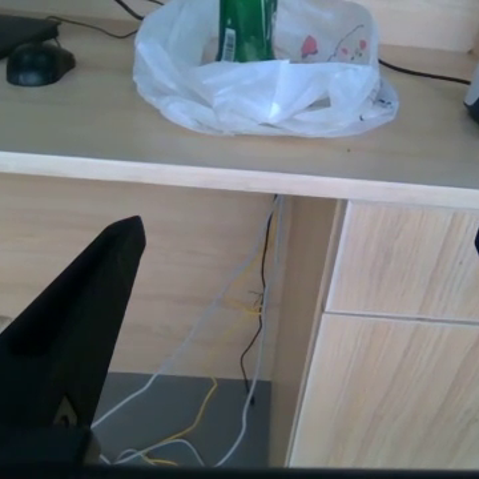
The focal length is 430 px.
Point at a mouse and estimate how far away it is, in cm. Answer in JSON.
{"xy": [40, 61], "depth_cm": 42.6}
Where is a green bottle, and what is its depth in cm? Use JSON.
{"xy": [248, 28], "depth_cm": 41.9}
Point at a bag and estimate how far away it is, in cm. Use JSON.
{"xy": [316, 93], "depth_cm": 30.8}
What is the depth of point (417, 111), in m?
0.456
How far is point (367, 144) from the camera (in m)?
0.377
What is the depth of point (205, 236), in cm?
89.9
